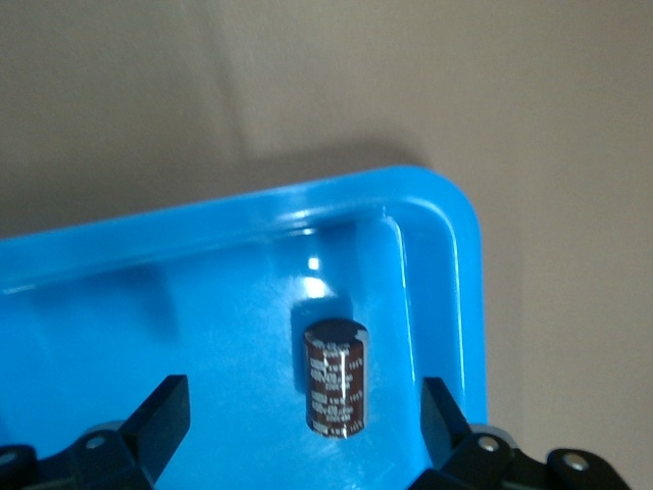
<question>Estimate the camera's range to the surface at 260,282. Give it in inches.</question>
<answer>About 7.1 in from the camera.</answer>
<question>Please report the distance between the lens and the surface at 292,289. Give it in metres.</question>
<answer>Roughly 0.184 m.</answer>
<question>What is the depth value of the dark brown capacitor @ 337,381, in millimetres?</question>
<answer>About 169 mm from the camera.</answer>
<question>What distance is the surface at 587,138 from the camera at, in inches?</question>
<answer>I'd say 7.9 in.</answer>
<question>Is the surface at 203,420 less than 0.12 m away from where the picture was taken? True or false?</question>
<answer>false</answer>
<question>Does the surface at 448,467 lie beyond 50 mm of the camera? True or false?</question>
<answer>true</answer>
